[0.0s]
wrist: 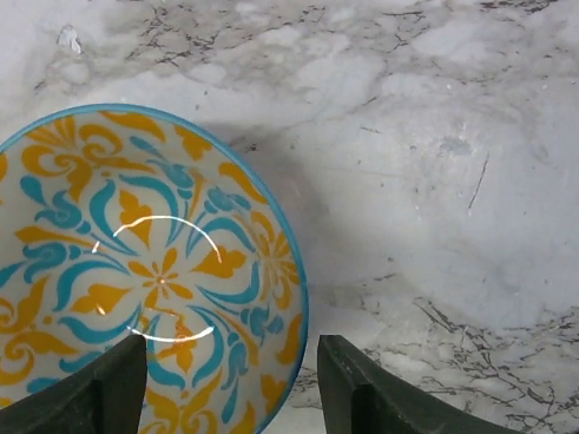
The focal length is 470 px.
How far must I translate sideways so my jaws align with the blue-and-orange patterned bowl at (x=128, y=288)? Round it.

2 in to the left

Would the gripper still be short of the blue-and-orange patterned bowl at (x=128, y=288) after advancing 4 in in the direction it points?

no

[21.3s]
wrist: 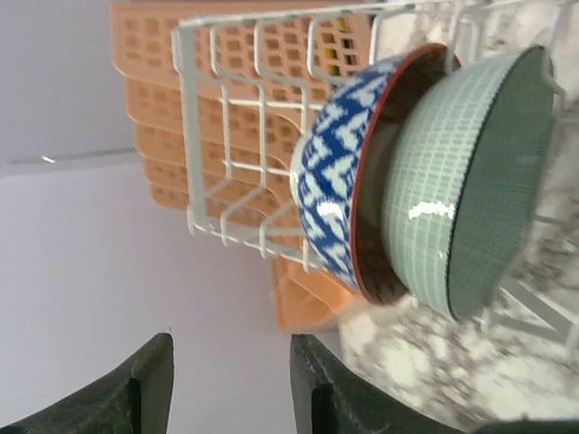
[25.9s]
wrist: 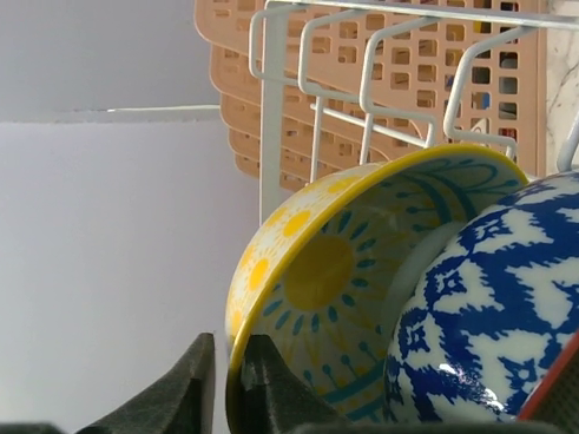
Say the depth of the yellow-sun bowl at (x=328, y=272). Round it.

7 in

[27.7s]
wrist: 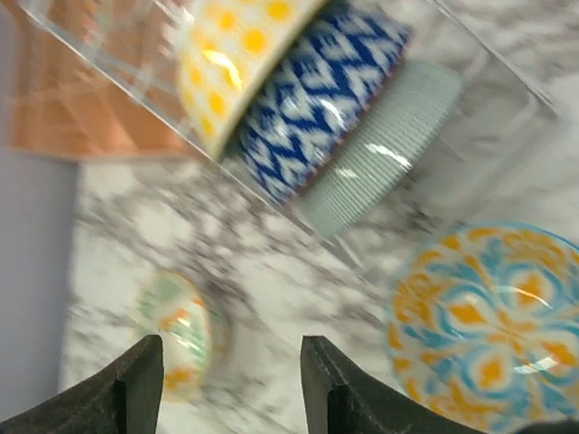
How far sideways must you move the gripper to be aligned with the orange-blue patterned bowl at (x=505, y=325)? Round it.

6 in to the right

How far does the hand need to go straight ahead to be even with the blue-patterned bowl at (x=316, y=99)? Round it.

4 in

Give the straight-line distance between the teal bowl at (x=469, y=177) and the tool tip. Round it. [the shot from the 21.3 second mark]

4 in

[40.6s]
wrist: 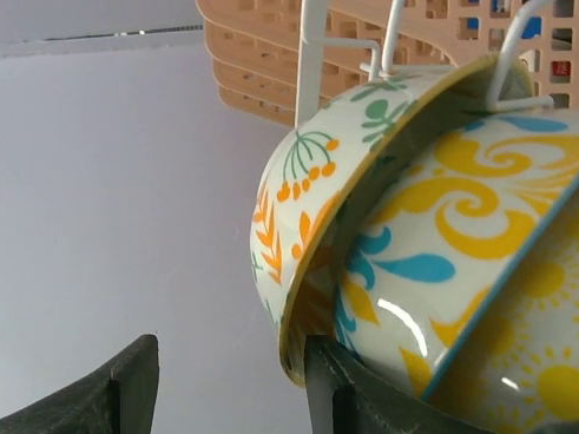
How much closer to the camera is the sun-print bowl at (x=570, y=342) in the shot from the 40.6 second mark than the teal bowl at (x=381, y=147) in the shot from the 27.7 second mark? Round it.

5 in

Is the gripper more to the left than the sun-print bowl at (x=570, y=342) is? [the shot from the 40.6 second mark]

yes

